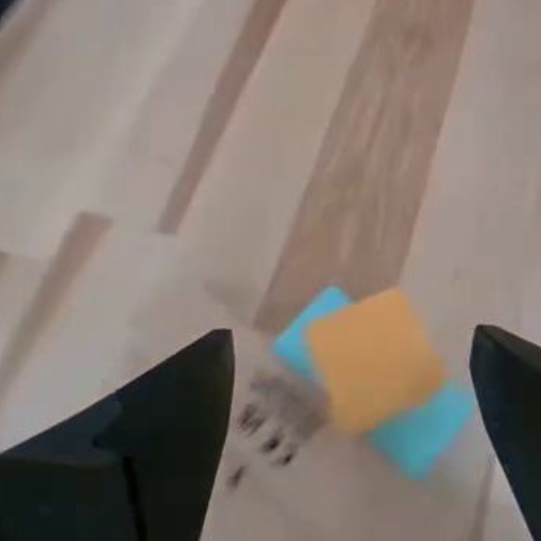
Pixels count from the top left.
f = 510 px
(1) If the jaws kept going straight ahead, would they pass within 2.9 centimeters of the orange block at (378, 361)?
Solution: Yes
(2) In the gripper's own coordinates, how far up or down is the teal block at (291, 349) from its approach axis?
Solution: 2.9 centimeters down
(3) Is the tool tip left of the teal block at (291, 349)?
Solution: No
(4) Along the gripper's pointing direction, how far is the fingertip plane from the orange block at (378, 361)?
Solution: 1.9 centimeters
